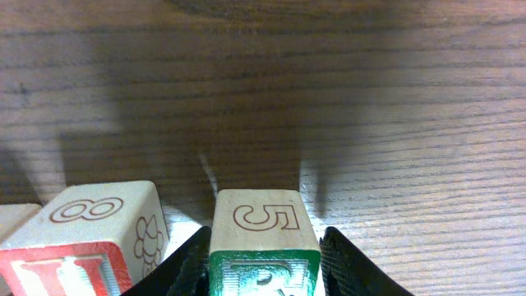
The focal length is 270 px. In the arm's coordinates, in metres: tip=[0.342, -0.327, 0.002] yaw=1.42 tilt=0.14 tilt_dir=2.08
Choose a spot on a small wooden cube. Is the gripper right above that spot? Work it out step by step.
Small wooden cube: pixel (265, 254)
Spot straight below the gripper: (262, 242)
Gap right in the picture: about -0.001 m
Gap up in the picture: about 0.014 m (as if seen from straight overhead; perspective puts the point's pixel below the landing spot)
Picture right, in the arm's axes = (cos(yaw), sin(yaw)) = (cos(1.42), sin(1.42)) = (0.150, 0.989)
Picture up, in the arm's axes = (-sin(yaw), cos(yaw)) = (-0.989, 0.150)
Move = gap right * picture right + gap up * picture up = -0.001 * (0.150, 0.989) + 0.014 * (-0.989, 0.150) = (-0.014, 0.001) m
Target = tip + move = (0.342, -0.327) + (-0.014, 0.001) = (0.328, -0.326) m
Distance to move = sqrt((-0.014)^2 + 0.001^2) = 0.014 m
Lined up (within 0.02 m)? 0.014 < 0.02, so yes
